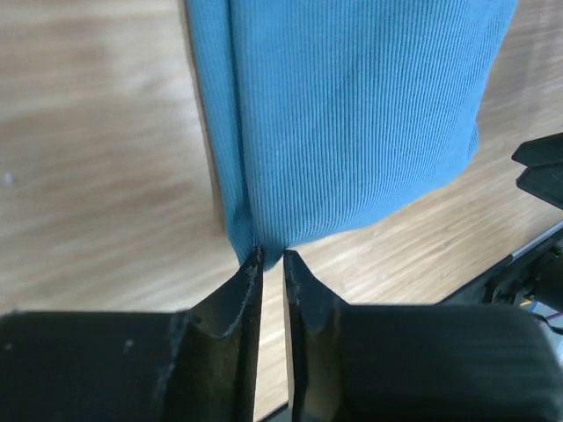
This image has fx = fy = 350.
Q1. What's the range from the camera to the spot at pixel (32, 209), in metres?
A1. 0.113 metres from the camera.

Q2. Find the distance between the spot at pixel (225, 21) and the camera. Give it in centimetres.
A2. Roughly 11.7 centimetres from the viewpoint.

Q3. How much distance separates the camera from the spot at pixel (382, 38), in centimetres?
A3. The depth is 12.3 centimetres.

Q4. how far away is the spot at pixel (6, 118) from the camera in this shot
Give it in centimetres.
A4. Depth: 10.1 centimetres.

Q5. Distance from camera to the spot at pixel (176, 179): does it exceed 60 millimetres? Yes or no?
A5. yes

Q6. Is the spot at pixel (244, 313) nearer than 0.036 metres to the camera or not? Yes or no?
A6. no

